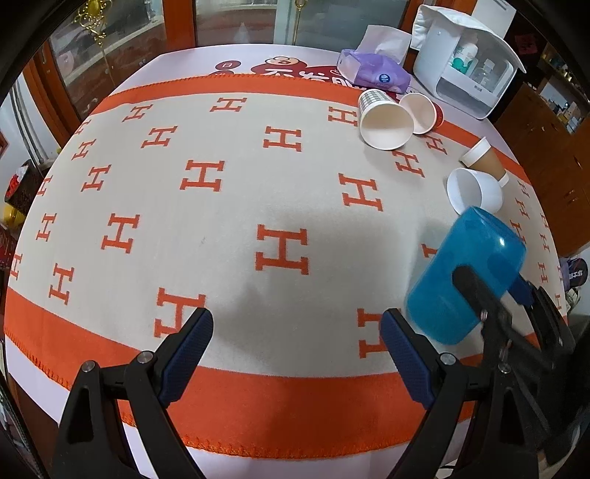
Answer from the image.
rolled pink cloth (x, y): Not in view.
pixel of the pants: Not found.
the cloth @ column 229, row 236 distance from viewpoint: 8 inches.
